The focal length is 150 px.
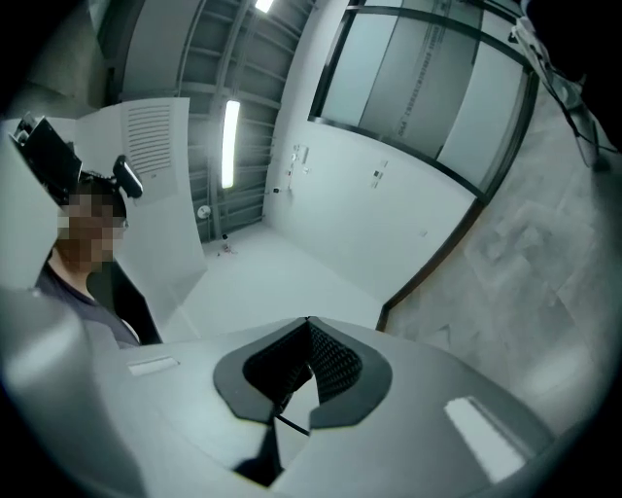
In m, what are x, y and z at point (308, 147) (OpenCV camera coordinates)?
(-0.023, -1.556, 2.066)

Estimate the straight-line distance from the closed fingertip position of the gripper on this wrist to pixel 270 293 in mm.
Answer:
2177

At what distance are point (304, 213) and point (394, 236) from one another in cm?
155.5

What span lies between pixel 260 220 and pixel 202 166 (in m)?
1.842

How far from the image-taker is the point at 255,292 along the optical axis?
2034 millimetres

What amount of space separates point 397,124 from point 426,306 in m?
2.220

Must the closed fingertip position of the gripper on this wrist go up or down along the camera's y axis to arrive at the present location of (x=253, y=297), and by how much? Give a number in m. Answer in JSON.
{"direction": "down", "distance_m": 0.696}

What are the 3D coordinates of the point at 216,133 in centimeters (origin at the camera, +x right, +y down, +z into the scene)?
(-130.2, -155.0, 152.5)

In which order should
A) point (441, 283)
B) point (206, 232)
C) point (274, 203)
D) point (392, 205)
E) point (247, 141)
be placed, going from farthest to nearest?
point (274, 203)
point (206, 232)
point (247, 141)
point (392, 205)
point (441, 283)

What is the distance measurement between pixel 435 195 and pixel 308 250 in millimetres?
2306

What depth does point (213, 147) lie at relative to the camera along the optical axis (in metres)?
1.614

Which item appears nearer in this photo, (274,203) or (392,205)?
(392,205)

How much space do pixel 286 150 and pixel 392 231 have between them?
2.217 m

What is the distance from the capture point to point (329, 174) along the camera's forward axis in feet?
6.792

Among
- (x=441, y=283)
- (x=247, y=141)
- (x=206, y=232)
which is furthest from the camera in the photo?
(x=206, y=232)

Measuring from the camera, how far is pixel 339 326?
0.093 meters

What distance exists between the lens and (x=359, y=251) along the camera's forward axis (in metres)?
2.301

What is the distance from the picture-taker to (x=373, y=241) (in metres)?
2.095

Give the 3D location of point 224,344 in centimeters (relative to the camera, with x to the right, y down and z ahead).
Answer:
(-4.6, 5.4, 6.4)

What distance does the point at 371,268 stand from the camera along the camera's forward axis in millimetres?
2279

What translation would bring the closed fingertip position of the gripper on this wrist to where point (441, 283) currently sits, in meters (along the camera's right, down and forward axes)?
(1.566, 0.399, 1.249)

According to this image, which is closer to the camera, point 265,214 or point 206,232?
point 206,232

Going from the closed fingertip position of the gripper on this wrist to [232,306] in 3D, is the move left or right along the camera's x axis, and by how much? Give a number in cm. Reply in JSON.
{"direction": "left", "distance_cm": 104.6}

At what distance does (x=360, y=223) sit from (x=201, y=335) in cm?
261.0

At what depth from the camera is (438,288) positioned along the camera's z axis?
136.8 centimetres

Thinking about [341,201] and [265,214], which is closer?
[341,201]

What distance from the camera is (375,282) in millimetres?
2333
